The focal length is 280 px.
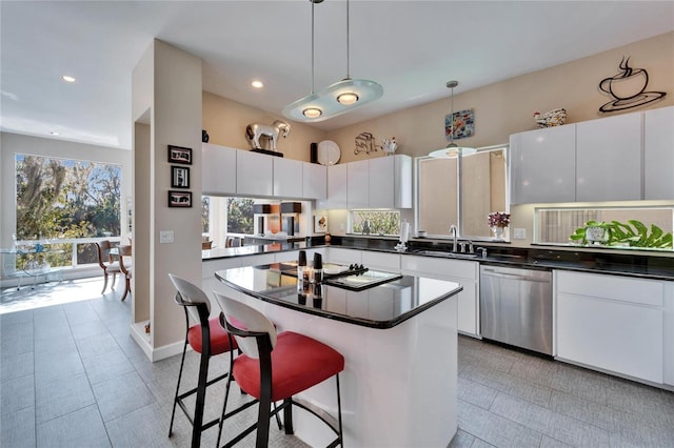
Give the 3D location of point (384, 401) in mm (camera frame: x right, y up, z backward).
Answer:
(228, -846, -1354)

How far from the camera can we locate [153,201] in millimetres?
2707

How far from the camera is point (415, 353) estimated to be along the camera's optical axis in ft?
4.42

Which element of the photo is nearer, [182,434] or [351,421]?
[351,421]

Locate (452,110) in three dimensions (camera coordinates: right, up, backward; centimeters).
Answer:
(159, 156, -391)

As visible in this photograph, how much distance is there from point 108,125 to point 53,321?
11.2ft

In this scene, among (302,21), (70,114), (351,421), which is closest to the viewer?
(351,421)

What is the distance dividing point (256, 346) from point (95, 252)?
738 centimetres

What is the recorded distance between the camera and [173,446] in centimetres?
171

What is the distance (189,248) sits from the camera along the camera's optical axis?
2.95 metres

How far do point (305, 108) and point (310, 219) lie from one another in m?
3.29

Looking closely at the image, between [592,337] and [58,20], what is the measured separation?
5.33 metres

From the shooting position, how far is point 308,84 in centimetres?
365

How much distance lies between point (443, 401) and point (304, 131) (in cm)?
455

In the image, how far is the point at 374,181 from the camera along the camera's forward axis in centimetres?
436

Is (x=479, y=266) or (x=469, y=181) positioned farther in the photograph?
(x=469, y=181)

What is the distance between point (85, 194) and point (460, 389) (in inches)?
313

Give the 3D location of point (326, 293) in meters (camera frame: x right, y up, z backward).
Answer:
(-0.05, -0.38, -1.54)

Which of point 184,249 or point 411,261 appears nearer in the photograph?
point 184,249

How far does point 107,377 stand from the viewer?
8.05 feet

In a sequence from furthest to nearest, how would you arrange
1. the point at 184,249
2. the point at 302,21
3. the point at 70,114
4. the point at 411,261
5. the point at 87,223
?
the point at 87,223, the point at 70,114, the point at 411,261, the point at 184,249, the point at 302,21

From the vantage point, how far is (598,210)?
2.99 metres

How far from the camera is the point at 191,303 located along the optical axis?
1.50 meters
